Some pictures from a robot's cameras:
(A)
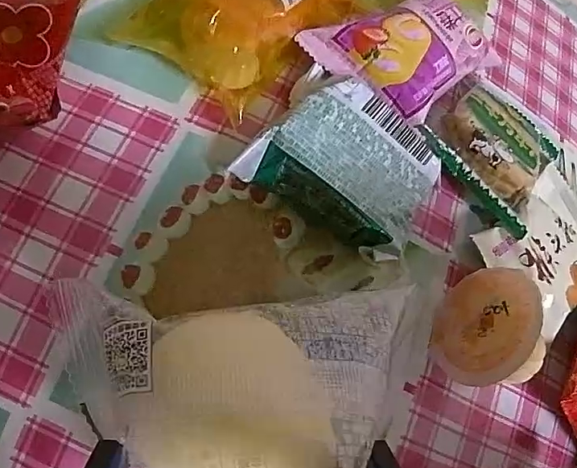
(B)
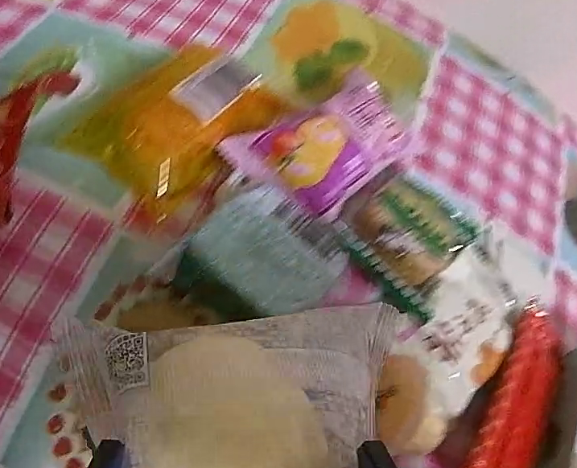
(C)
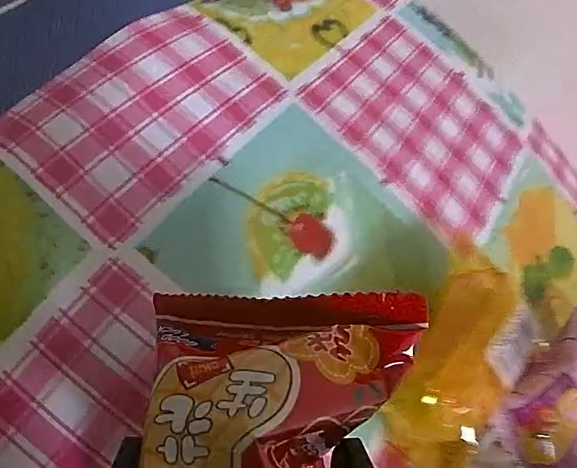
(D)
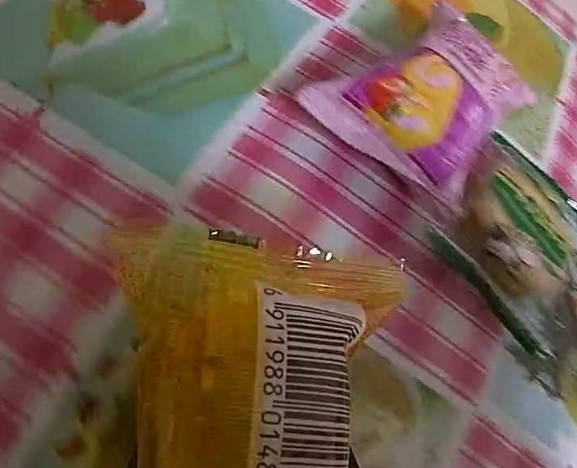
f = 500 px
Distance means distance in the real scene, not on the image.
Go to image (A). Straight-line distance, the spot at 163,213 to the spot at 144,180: 0.6 inches.
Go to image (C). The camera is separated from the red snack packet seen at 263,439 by 3.4 inches.
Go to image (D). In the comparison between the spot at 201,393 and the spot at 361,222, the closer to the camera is the spot at 201,393.
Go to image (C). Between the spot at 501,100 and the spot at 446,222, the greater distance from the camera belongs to the spot at 501,100.
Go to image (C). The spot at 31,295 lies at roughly 5.4 inches from the camera.
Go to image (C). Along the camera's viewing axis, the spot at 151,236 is 6.5 inches out.
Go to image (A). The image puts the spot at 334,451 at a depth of 3.9 inches.
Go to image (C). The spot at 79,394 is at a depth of 5.2 inches.
